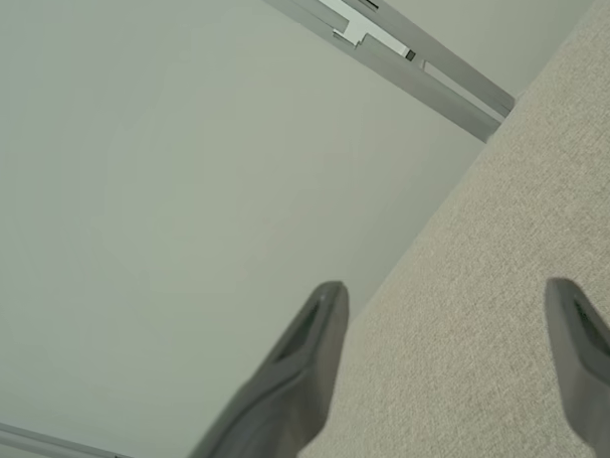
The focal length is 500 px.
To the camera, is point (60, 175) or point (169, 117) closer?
point (169, 117)

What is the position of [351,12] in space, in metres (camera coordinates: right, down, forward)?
(0.062, -0.281, 0.665)

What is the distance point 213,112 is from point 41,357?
0.60 m

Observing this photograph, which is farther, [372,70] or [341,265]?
[341,265]

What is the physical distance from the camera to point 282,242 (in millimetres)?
852

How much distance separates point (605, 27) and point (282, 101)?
0.49 metres

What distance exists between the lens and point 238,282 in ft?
2.96

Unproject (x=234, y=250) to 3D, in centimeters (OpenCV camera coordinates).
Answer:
(-11.0, 3.6, 87.1)

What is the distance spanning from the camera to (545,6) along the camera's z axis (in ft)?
2.02

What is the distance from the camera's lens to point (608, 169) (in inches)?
8.73

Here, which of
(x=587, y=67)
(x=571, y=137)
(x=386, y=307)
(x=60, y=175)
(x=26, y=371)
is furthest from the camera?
(x=26, y=371)

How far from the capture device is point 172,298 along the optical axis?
3.070 ft

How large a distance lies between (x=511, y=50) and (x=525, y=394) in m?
0.58

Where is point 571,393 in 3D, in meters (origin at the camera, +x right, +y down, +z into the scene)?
(0.046, 0.029, 0.078)

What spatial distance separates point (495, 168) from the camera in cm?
35.3

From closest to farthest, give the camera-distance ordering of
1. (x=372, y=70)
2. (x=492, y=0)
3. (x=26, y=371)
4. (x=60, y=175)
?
(x=492, y=0) < (x=372, y=70) < (x=60, y=175) < (x=26, y=371)

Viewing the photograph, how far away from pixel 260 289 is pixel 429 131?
40.0 cm

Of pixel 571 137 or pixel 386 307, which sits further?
pixel 386 307

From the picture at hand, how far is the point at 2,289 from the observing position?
3.158 feet

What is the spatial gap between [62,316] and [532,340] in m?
0.93

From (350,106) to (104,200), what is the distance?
407 mm

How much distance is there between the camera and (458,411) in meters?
0.25

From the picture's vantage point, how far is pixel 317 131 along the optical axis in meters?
0.75
